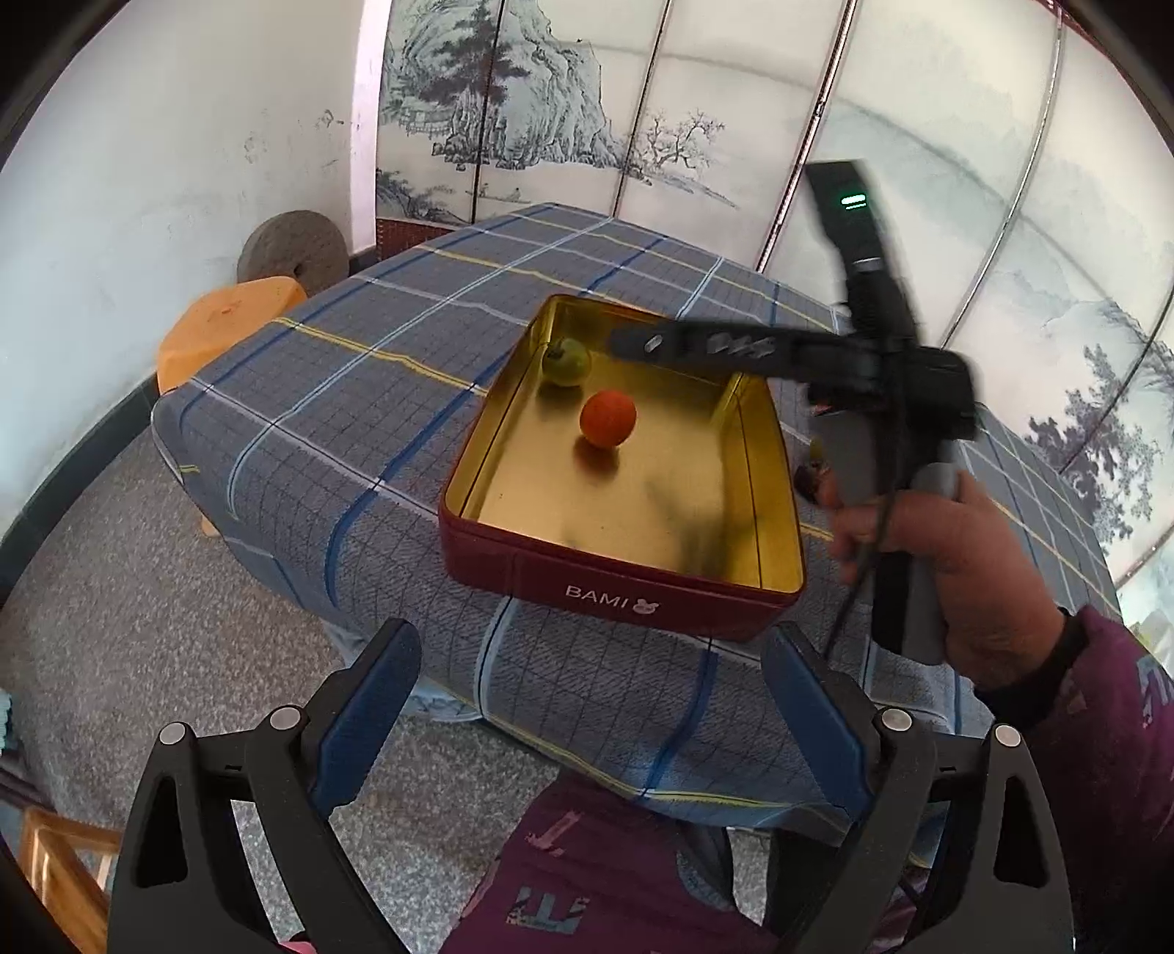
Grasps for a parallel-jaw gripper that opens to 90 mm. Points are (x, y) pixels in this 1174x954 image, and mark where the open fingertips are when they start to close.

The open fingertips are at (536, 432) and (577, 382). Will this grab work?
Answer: No

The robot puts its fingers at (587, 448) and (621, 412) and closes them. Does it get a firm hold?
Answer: Yes

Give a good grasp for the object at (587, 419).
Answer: [[583, 456], [642, 417]]

